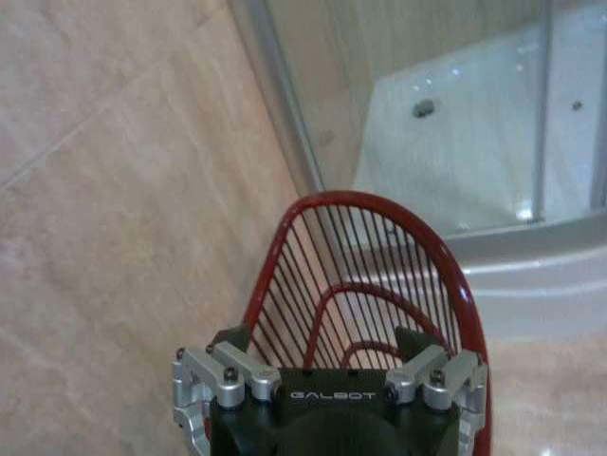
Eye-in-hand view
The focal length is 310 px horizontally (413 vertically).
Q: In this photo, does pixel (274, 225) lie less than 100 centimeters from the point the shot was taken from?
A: yes
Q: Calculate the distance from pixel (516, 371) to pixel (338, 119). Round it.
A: approx. 48 centimeters
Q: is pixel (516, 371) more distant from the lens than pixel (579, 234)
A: yes
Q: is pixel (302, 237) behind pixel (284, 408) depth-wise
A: yes
